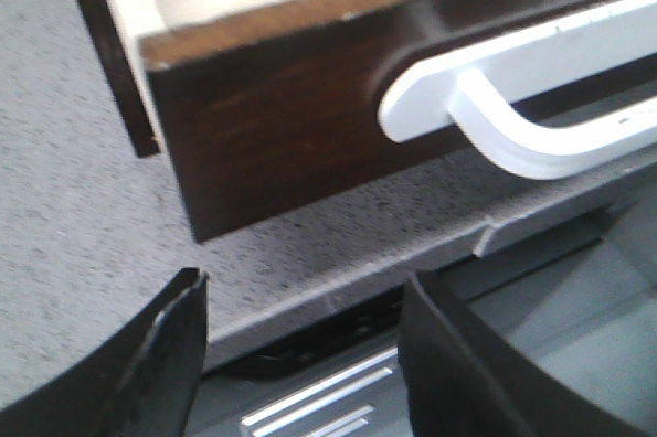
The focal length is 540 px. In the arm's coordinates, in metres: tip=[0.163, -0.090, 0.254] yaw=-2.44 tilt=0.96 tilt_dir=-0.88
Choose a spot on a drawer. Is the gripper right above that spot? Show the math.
Drawer: pixel (255, 34)
Where the gripper would land: (287, 424)
Gap right in the picture: about -0.013 m
Gap up in the picture: about 0.042 m
Picture right, in the arm's axes = (cos(yaw), sin(yaw)) = (cos(-2.44), sin(-2.44)) = (-0.764, -0.645)
Picture up, in the arm's axes = (-sin(yaw), cos(yaw)) = (0.645, -0.764)
Move = gap right * picture right + gap up * picture up = -0.013 * (-0.764, -0.645) + 0.042 * (0.645, -0.764) = (0.037, -0.024) m
New position = tip + move = (0.163, -0.090) + (0.037, -0.024) = (0.200, -0.114) m
Distance to move = sqrt(0.037^2 + (-0.024)^2) = 0.044 m
Lined up (within 0.02 m)? 0.044 >= 0.02, so no
